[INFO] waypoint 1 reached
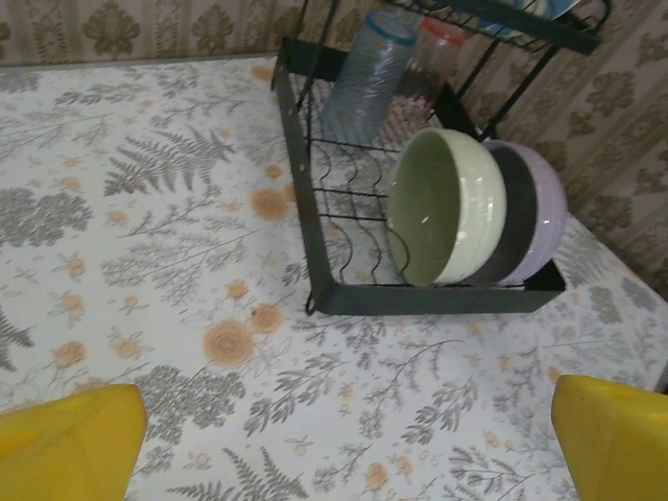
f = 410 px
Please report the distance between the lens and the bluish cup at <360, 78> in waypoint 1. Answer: about 0.485 m
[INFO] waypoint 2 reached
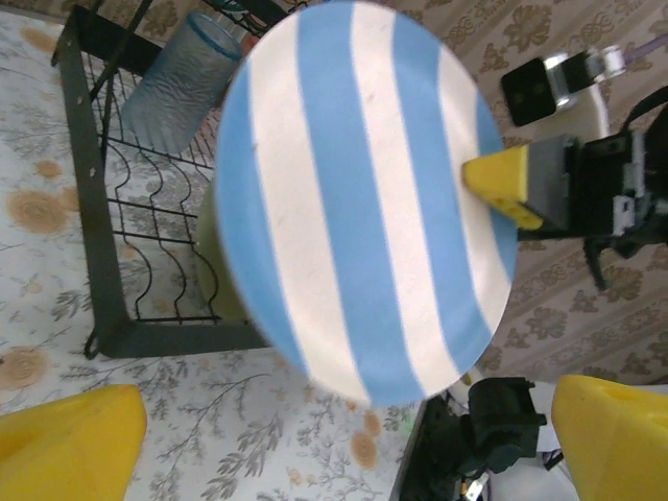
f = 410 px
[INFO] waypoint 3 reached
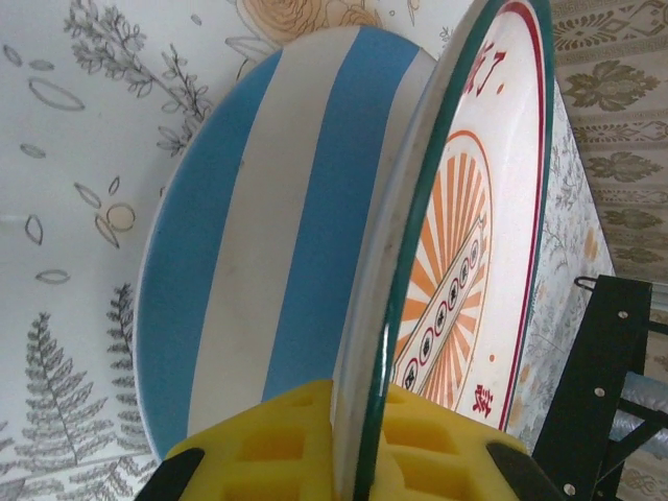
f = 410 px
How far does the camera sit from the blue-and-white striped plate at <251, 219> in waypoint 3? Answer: about 0.118 m
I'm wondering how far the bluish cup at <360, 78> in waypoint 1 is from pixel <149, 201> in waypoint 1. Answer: about 0.279 m
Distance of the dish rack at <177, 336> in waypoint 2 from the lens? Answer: about 0.304 m
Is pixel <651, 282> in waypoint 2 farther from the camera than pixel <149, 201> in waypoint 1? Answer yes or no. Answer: yes
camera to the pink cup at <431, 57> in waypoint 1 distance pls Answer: about 0.530 m
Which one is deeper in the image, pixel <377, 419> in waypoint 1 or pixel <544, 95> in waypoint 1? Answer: pixel <544, 95> in waypoint 1
